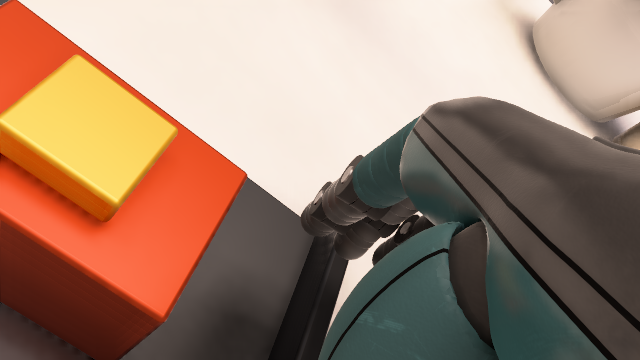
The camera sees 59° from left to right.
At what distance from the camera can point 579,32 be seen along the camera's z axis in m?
0.73

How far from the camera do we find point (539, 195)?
7.9 cm

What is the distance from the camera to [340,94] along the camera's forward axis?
441 mm

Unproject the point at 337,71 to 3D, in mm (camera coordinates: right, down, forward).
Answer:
(14, -87, 456)

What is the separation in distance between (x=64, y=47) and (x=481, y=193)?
0.515 feet

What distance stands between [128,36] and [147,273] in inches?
8.33

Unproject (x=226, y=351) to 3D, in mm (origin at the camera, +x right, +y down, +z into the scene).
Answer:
(-37, 67, 222)

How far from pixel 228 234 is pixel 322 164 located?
5.58 inches

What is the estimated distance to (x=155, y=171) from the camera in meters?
0.19

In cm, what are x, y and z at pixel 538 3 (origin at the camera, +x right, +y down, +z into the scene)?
(36.6, -29.6, 95.2)

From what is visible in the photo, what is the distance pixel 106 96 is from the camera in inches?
6.95

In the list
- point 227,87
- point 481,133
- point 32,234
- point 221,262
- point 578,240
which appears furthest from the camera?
point 227,87

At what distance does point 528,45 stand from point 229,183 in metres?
0.70

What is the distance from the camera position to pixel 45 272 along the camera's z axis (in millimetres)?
162

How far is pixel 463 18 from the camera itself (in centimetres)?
69.6

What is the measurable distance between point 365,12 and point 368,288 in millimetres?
481

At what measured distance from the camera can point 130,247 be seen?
16.8 cm

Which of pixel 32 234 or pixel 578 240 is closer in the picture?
pixel 578 240

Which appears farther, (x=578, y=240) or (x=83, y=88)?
(x=83, y=88)

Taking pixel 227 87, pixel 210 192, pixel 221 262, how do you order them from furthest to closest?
1. pixel 227 87
2. pixel 221 262
3. pixel 210 192

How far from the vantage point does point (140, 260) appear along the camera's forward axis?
0.17 meters

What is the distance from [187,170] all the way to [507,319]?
14.3cm

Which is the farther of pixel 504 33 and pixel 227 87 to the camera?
pixel 504 33
